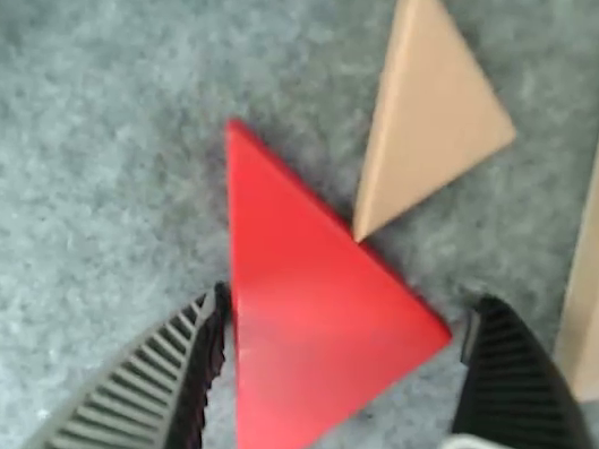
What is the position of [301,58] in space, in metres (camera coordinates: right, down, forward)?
(0.000, -0.029, 0.091)

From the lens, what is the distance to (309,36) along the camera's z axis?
0.292ft

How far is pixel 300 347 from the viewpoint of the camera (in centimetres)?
11.4

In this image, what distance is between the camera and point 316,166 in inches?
4.06

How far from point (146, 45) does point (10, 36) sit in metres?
0.023

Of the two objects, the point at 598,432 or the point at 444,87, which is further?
the point at 598,432

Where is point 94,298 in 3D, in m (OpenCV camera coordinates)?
(-0.047, 0.017, 0.114)

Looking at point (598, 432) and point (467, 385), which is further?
point (598, 432)

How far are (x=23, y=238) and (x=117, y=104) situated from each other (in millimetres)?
37

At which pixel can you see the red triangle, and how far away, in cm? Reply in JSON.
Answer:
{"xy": [310, 325], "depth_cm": 11.2}

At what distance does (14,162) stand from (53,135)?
0.010 m

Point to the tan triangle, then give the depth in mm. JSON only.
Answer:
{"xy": [429, 111], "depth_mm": 91}

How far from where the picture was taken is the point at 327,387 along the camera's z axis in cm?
12.0

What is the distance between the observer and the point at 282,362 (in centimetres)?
11.6

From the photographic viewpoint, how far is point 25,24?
3.30 inches

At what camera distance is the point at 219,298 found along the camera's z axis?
11.3cm

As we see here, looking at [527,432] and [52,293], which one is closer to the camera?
[527,432]

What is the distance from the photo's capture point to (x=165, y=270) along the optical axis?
0.370 ft
